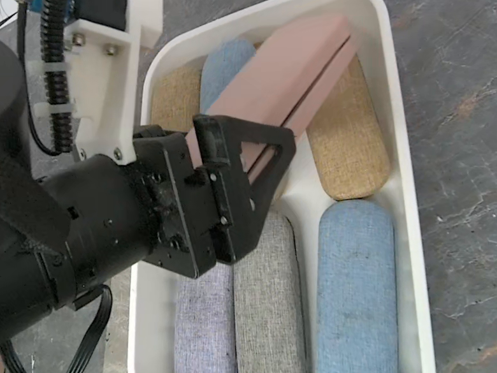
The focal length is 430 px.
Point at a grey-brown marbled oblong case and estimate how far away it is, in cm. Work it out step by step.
Pixel: (273, 369)
Opposite edges: (234, 317), (302, 312)
Size in the image = sqrt((302 - 234)^2 + (317 - 312)^2) = 68 px
Actual size: about 5.9 cm
Distance from the camera = focal length * actual size / size in the image = 430 * 5.9 / 68 = 37.3 cm
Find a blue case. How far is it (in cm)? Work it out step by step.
Pixel: (358, 297)
Opposite edges: (317, 314), (397, 312)
Size in the image = sqrt((397 - 317)^2 + (314 - 312)^2) = 80 px
Actual size: about 5.9 cm
Distance from the camera = focal length * actual size / size in the image = 430 * 5.9 / 80 = 31.7 cm
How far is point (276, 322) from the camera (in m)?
0.355
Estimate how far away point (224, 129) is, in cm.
20.2
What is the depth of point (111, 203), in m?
0.198
